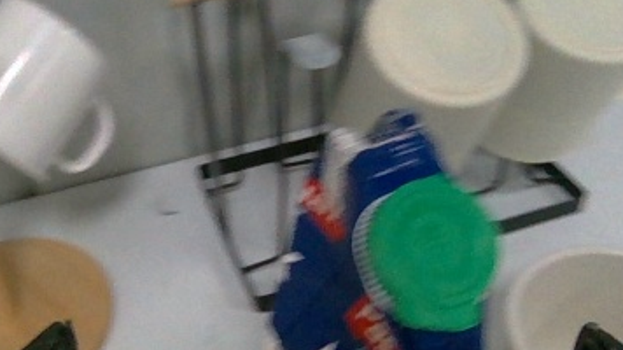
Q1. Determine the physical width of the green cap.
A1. My estimate is 2.7 cm.

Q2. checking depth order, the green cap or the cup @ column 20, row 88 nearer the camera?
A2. The green cap is in front.

